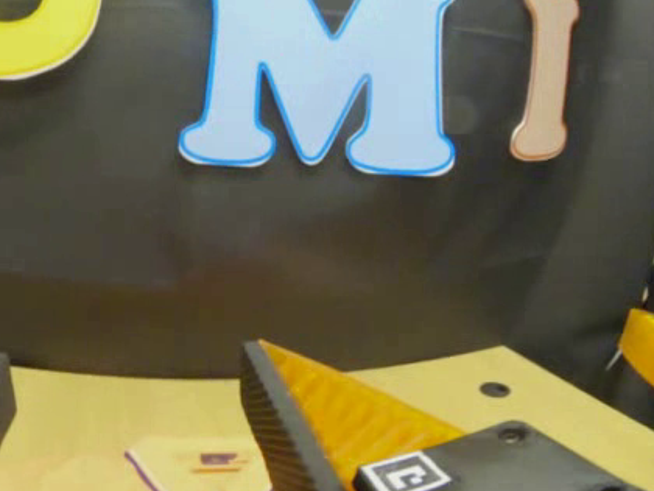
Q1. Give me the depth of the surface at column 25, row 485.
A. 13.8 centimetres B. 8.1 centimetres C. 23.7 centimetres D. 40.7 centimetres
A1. D

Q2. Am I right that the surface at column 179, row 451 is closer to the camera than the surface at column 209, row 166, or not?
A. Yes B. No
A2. A

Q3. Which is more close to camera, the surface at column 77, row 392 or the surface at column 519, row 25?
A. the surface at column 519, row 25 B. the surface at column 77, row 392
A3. B

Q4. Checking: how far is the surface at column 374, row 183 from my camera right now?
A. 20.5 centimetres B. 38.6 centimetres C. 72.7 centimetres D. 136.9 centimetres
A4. C

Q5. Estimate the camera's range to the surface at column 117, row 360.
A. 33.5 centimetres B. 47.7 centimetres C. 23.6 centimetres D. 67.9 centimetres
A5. D

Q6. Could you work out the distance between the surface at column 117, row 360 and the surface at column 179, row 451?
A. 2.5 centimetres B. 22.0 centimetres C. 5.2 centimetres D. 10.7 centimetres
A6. B

